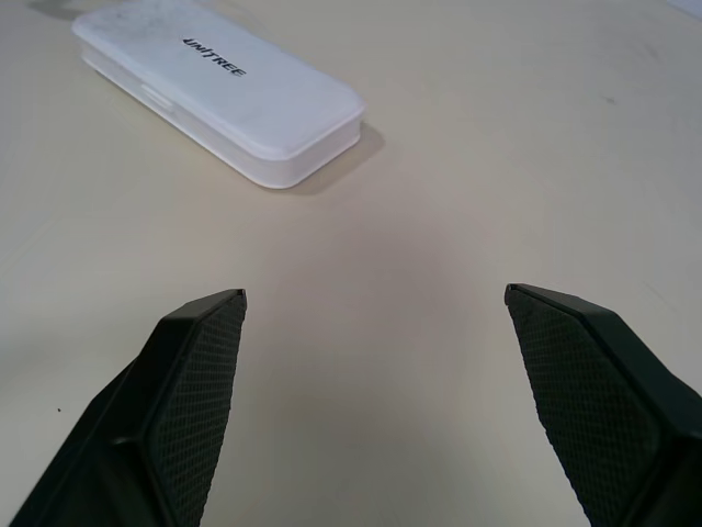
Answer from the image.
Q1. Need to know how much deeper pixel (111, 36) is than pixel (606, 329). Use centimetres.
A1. 17.5 cm

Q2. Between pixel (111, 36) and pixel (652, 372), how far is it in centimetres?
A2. 29.4 cm

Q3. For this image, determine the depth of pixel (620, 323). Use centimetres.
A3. 7.1 cm

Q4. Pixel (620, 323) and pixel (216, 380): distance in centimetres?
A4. 7.1 cm

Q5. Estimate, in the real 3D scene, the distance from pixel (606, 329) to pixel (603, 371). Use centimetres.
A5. 0.8 cm

